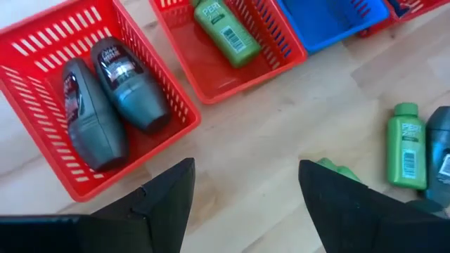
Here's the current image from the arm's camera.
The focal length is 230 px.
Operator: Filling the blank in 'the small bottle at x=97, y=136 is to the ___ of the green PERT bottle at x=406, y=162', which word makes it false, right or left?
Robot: right
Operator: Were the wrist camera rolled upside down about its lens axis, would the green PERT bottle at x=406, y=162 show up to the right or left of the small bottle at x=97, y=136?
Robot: left
